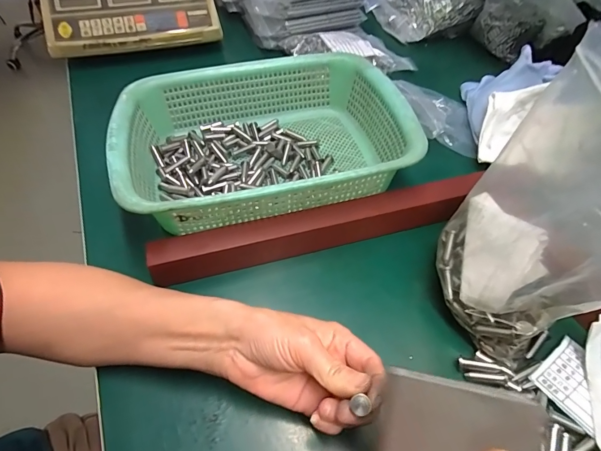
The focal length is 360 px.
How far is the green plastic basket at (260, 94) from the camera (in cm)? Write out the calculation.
Edge pixels: (108, 177), (416, 114)
True size ≈ 35.2 cm
Size in pixels = √((416 − 108)² + (177 − 114)²) = 314 px
Distance from the camera = focal length × true size ÷ size in pixels = 360 × 35.2 ÷ 314 = 40.4 cm
